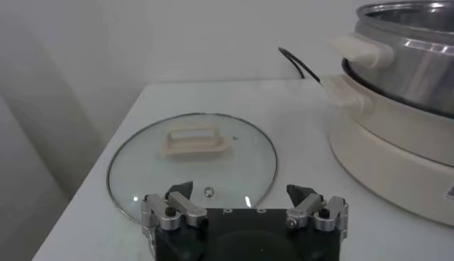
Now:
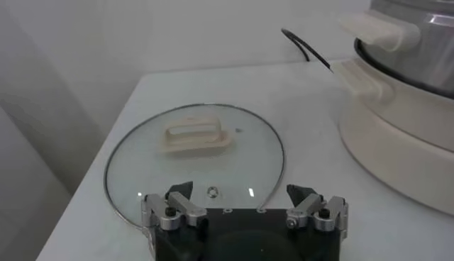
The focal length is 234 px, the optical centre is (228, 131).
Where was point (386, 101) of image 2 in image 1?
[368, 112]
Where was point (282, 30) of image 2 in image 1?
[279, 48]
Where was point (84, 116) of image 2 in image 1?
[86, 122]
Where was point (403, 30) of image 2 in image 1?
[380, 50]
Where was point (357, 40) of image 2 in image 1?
[344, 59]
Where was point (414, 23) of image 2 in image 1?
[390, 44]
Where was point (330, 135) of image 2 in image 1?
[320, 145]
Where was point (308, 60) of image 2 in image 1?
[303, 77]
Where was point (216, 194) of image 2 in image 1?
[211, 194]
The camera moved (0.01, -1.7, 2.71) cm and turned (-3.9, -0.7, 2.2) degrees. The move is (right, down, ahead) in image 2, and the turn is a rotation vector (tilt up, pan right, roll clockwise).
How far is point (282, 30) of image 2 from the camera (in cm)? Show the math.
Match in image 1: (279, 48)
Lens distortion: small
Without the rotation = (279, 48) rotated by (3.9, 0.7, -2.2) degrees = (280, 27)
Parallax in y = 27 - 30 = -3 px, too small to triangulate
Estimated depth ≈ 58.1 cm
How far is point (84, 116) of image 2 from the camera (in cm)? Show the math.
Match in image 1: (86, 122)
Lens distortion: small
Without the rotation = (86, 122) rotated by (3.9, 0.7, -2.2) degrees = (89, 112)
Parallax in x = 89 - 84 = 5 px, too small to triangulate
Estimated depth ≈ 69.9 cm
